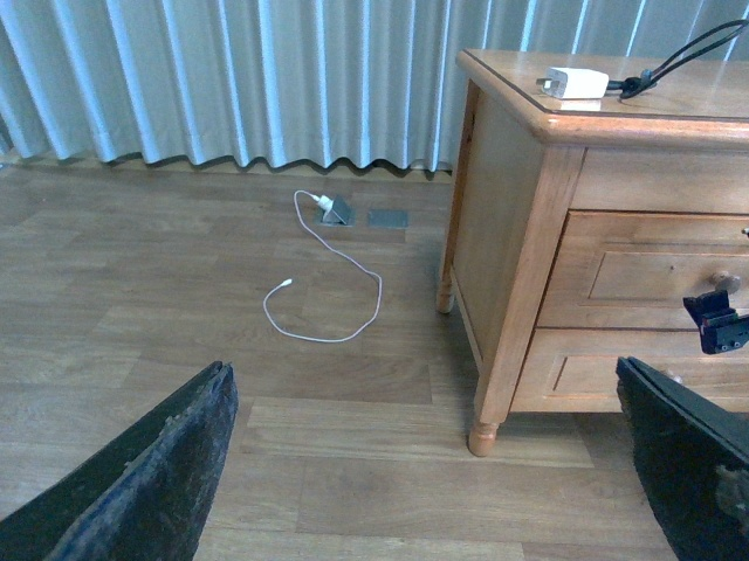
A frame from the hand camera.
In the frame, is the charger located at x=574, y=83 right or left of the jaws? right
Seen in this image, does the gripper lie right or left of the wooden nightstand located at x=515, y=221? left
Toward the charger located at x=574, y=83, does the wooden nightstand located at x=515, y=221 need to move up or down in the image? up
Advancing 8 inches: do the gripper fingertips pass the charger located at x=574, y=83? True or false? false
